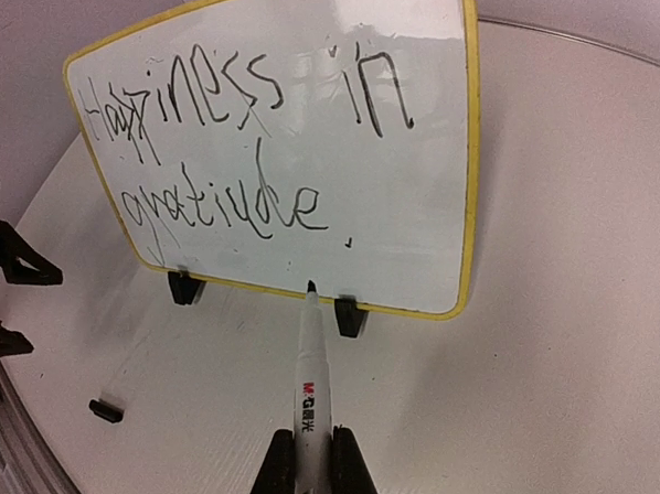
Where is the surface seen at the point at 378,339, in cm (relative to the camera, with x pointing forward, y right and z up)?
(27.3, 3.5, -6.7)

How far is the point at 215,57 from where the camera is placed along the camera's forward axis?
0.592 ft

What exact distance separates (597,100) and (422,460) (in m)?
0.38

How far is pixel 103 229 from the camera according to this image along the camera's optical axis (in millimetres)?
426

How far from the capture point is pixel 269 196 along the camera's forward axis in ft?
0.77

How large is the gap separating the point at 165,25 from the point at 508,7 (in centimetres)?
47.1

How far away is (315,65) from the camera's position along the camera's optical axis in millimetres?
167

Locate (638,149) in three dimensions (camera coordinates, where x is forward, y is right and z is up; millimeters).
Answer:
(273, 294, 93)

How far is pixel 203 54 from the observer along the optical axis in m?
0.18

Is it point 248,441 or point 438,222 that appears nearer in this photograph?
point 438,222

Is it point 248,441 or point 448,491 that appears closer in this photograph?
point 448,491

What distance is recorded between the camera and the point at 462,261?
8.35 inches

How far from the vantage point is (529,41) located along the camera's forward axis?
371mm

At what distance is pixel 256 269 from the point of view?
0.29m

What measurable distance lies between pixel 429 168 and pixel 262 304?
0.623 feet

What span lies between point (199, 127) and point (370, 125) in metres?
0.11

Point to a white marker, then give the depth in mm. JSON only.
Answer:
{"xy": [310, 395], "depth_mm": 98}

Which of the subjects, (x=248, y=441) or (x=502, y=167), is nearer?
(x=248, y=441)
